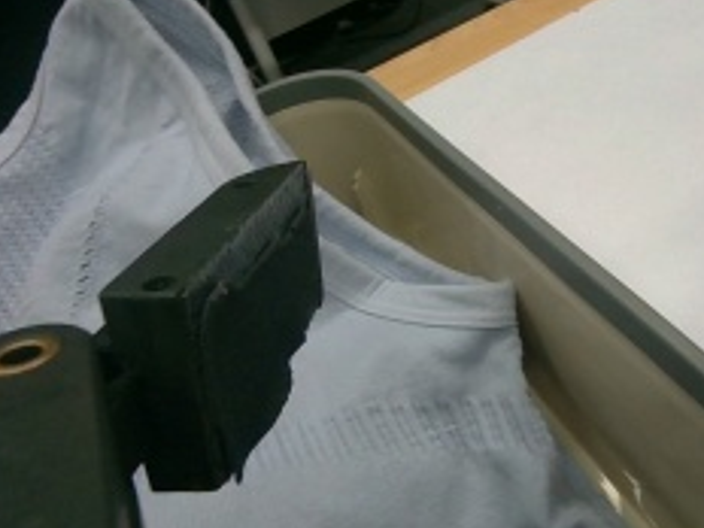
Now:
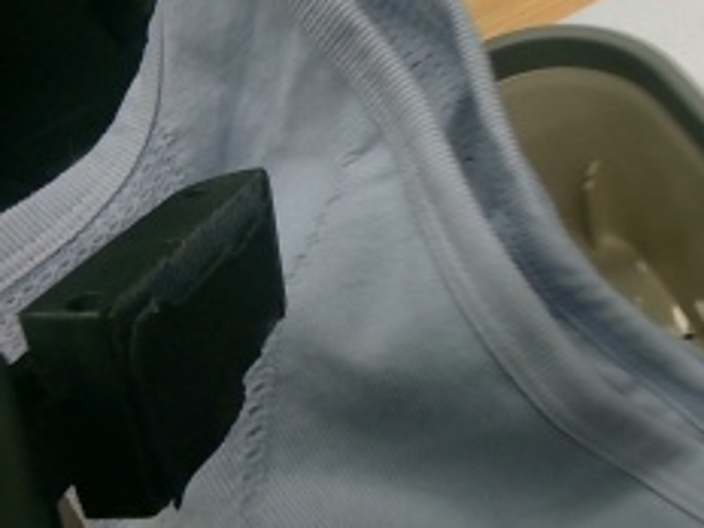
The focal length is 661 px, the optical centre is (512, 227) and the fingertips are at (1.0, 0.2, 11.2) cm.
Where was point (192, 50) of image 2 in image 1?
[64, 78]
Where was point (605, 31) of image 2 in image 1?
[344, 71]
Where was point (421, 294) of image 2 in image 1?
[197, 189]
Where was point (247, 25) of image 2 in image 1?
[100, 64]
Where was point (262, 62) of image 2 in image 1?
[110, 86]
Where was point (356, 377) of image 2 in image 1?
[149, 231]
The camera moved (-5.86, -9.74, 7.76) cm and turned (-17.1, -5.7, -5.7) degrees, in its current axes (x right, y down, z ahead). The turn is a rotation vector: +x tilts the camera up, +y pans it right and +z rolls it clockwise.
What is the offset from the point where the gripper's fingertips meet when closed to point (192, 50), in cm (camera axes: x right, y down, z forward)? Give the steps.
Same point in image 1: (64, 78)
Lens distortion: small
Without the rotation = (64, 78) rotated by (17.1, 5.7, 5.7) degrees = (132, -180)
Shift in y = -180 - 50 = -230 px
Pixels from centre = -180 - 227 = -407 px
Depth = (focal length × move down - pixels from centre × move ahead) / shift = (661 × (-9.74) - (-407) × 7.76) / (-230) = (-6438.14 - (-3158.32)) / (-230) = -3279.82 / (-230) = 14.3 cm
Right of the camera = (x - centre x) × depth / focal length = (192 - 512) × 14.3 / 661 = -6.9 cm
Down from the camera = (y - centre y) × depth / focal length = (50 - 227) × 14.3 / 661 = -3.8 cm
From the fingertips = (right, down, depth) - fingertips = (-6.9, -3.8, 14.3) - (1.0, 0.2, 11.2) = (-7.9, -4.0, 3.1) cm
If I closed now, would that point be between the fingertips? no
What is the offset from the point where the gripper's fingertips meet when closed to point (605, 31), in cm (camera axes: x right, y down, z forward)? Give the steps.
Same point in image 1: (344, 71)
Lens distortion: small
Without the rotation = (344, 71) rotated by (17.1, 5.7, 5.7) degrees = (424, -170)
Shift in y = -170 - 31 = -201 px
Pixels from centre = -170 - 227 = -397 px
Depth = (focal length × move down - pixels from centre × move ahead) / shift = (661 × (-9.74) - (-397) × 7.76) / (-201) = (-6438.14 - (-3080.72)) / (-201) = -3357.42 / (-201) = 16.7 cm
Right of the camera = (x - centre x) × depth / focal length = (605 - 512) × 16.7 / 661 = 2.3 cm
Down from the camera = (y - centre y) × depth / focal length = (31 - 227) × 16.7 / 661 = -5.0 cm
From the fingertips = (right, down, depth) - fingertips = (2.3, -5.0, 16.7) - (1.0, 0.2, 11.2) = (1.3, -5.2, 5.5) cm
If I closed now, would that point be between the fingertips? no
